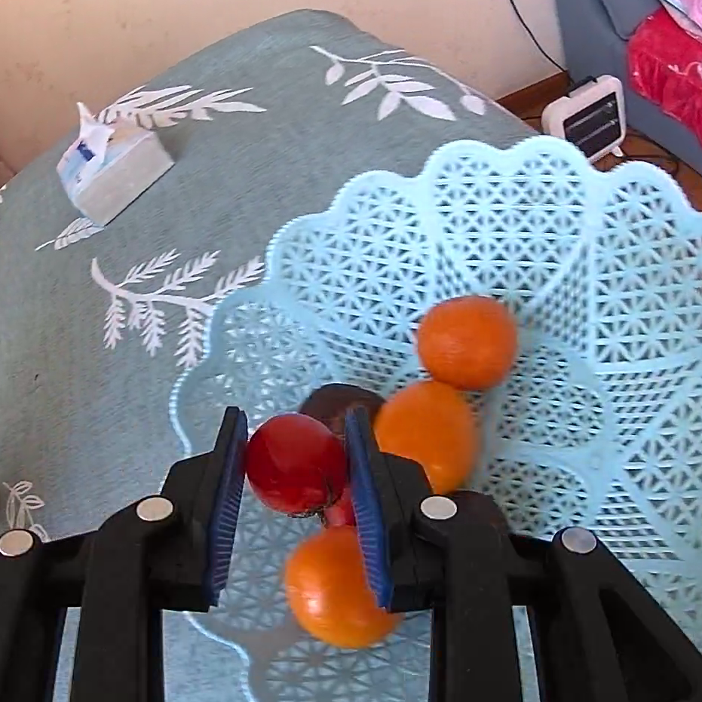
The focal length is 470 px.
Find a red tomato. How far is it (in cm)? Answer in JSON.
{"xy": [295, 457], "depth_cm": 11.1}
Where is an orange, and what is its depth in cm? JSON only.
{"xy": [328, 593], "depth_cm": 11.3}
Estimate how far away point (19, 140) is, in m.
1.041
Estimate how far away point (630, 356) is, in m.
0.138
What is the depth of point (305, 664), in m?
0.112
